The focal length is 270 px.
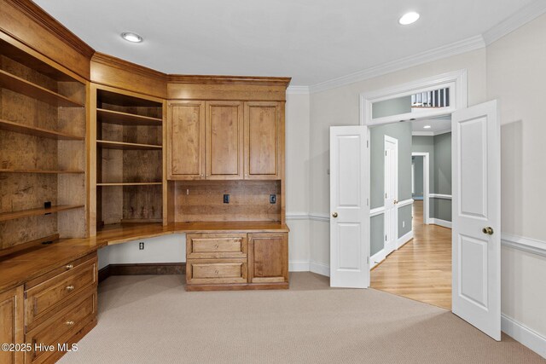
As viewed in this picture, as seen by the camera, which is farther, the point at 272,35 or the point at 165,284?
the point at 165,284

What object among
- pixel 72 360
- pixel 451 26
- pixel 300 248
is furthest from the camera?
pixel 300 248

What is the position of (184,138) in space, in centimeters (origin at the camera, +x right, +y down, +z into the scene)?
(-114, -56, 350)

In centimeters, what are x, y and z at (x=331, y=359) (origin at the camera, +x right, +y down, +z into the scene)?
(44, 135, 206)

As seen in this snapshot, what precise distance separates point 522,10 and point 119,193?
463cm

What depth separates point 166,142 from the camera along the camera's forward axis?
3.48 metres

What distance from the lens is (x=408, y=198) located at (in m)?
5.98

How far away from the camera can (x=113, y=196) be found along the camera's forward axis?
3.68 meters

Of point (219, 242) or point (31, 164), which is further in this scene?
point (219, 242)

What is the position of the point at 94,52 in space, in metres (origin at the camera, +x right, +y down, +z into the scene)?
(-1.85, -1.34, 2.81)

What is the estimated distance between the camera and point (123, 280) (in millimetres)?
3650

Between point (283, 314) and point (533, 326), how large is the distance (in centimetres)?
208

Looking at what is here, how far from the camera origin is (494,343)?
2.25 metres

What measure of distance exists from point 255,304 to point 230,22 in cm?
279

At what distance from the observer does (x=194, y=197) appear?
3859 mm

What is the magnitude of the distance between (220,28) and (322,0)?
921 millimetres

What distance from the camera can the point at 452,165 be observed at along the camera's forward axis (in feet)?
8.89

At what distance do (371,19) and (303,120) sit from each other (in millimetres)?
1799

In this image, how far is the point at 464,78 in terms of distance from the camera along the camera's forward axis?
2691mm

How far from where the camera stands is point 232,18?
7.48 ft

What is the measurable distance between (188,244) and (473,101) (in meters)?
3.40

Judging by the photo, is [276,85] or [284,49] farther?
[276,85]

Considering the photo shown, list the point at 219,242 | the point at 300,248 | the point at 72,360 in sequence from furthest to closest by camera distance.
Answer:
1. the point at 300,248
2. the point at 219,242
3. the point at 72,360
